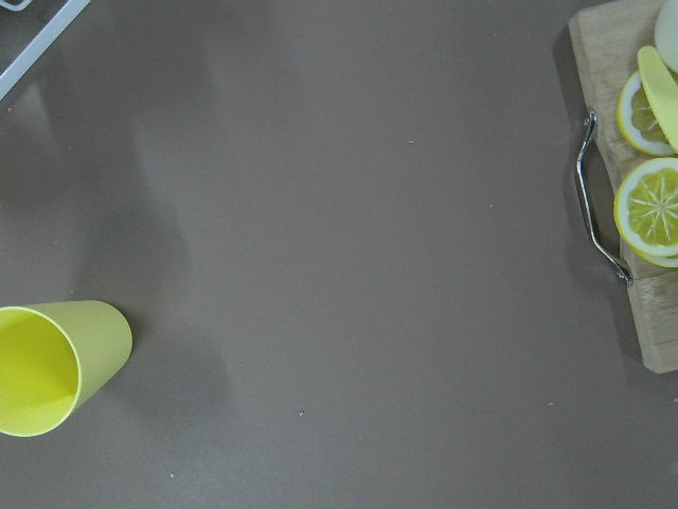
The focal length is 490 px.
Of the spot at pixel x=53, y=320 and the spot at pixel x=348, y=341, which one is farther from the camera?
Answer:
Given the spot at pixel x=348, y=341 and the spot at pixel x=53, y=320, the farther one from the lens is the spot at pixel x=348, y=341.
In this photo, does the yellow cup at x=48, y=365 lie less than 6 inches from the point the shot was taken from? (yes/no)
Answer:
no
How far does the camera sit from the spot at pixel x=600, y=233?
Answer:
From where the picture was taken, the spot at pixel x=600, y=233 is about 13.0 inches away.
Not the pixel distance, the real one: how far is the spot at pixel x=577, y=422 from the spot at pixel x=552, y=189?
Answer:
From the spot at pixel x=577, y=422 to the spot at pixel x=552, y=189 it is 6.4 inches.
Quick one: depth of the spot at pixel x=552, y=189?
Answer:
The distance from the camera to the spot at pixel x=552, y=189 is 13.1 inches.
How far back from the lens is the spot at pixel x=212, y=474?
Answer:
The distance from the camera to the spot at pixel x=212, y=474 is 14.3 inches.
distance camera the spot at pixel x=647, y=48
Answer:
The spot at pixel x=647, y=48 appears at a camera distance of 11.8 inches.
